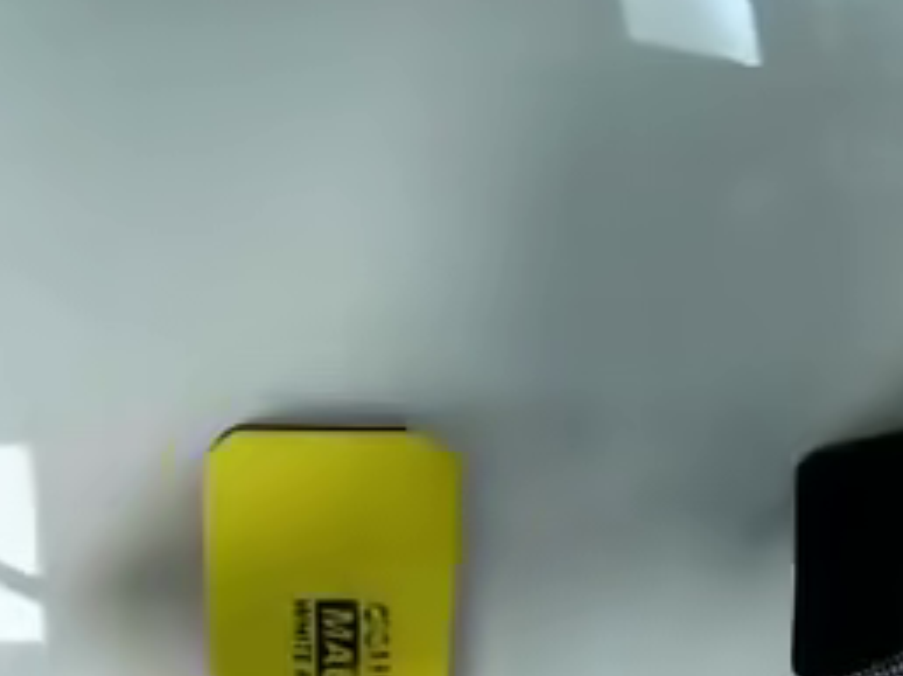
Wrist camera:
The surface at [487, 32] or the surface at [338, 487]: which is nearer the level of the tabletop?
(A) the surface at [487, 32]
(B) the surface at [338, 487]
(A)
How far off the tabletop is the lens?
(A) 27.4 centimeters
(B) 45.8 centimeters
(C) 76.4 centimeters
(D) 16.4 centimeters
(D)
